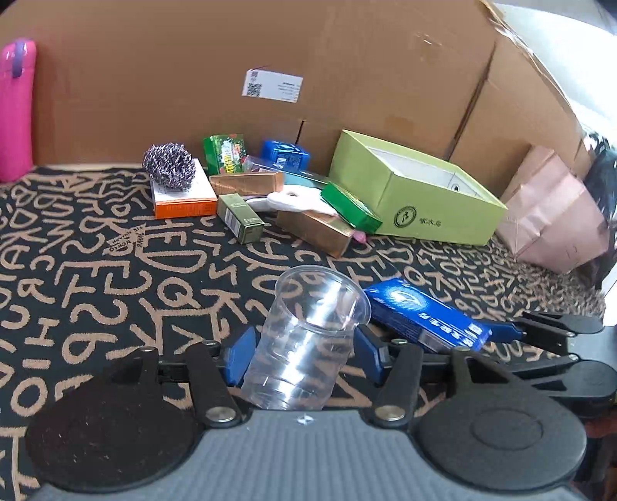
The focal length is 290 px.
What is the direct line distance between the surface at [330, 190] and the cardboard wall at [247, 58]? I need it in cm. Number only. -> 21.7
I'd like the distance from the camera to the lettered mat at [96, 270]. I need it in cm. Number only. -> 18.8
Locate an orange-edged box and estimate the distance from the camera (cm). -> [184, 197], 26.9 centimetres
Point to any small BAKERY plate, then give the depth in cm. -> no small BAKERY plate visible
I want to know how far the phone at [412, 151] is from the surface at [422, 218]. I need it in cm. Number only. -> not in the image
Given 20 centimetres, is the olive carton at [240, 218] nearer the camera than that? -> no
